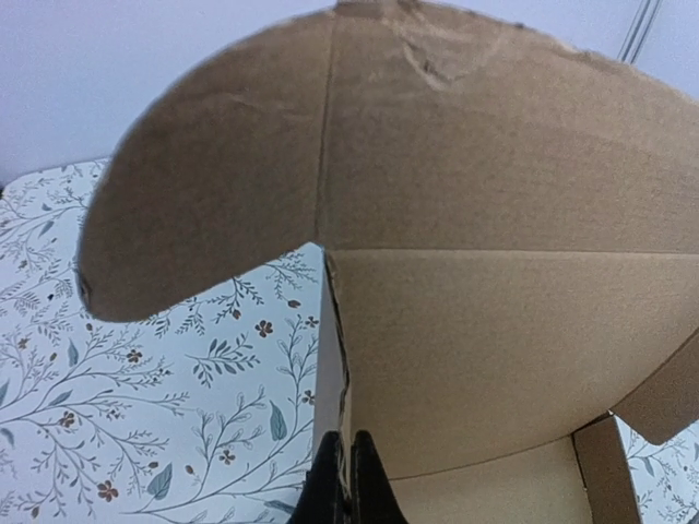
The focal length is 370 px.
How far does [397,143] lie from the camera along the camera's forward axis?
6.6 centimetres

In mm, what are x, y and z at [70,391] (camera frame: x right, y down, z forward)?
(-253, 124, 261)

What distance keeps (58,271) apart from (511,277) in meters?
0.447

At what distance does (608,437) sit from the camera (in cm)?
24.1

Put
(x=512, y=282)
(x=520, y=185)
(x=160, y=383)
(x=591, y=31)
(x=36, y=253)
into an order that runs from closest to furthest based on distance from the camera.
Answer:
(x=520, y=185) < (x=512, y=282) < (x=160, y=383) < (x=36, y=253) < (x=591, y=31)

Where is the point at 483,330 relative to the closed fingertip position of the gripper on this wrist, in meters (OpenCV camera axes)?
(0.046, -0.028, 0.025)

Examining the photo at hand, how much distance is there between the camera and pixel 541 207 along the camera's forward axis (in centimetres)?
8.3

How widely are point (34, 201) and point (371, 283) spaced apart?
1.818 ft

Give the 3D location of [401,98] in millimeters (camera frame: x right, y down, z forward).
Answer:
(10, -27, 60)

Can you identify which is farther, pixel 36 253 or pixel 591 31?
pixel 591 31

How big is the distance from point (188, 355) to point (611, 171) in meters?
0.332

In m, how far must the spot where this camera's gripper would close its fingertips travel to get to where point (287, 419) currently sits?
0.216

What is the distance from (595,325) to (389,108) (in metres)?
0.135

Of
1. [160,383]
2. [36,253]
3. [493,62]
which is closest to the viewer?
[493,62]

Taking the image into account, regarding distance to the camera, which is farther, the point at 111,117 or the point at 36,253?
the point at 111,117

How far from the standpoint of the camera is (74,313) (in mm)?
312

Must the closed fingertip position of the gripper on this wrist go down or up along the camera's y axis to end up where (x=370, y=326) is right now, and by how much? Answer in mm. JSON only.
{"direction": "up", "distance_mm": 32}

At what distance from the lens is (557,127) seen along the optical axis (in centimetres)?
6.6

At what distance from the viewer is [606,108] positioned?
0.063 metres

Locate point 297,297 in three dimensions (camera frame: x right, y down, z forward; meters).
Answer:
(-0.048, 0.041, 0.366)

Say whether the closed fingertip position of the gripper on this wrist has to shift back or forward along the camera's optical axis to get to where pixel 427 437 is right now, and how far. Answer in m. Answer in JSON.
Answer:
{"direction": "forward", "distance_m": 0.095}

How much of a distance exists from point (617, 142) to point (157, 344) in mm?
357

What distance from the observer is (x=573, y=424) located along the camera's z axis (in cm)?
25.0

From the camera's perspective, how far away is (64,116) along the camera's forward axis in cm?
40.3

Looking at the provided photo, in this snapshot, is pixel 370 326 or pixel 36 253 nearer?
pixel 370 326

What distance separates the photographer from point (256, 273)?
1.239ft

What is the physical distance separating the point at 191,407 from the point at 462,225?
0.285 meters
